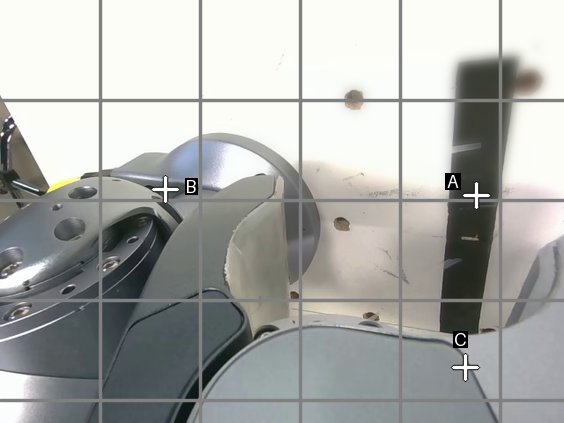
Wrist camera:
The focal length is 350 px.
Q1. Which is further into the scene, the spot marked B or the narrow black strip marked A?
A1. The spot marked B.

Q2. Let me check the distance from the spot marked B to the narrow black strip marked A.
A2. Around 0.16m.

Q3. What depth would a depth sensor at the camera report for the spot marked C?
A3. Around 0.05m.

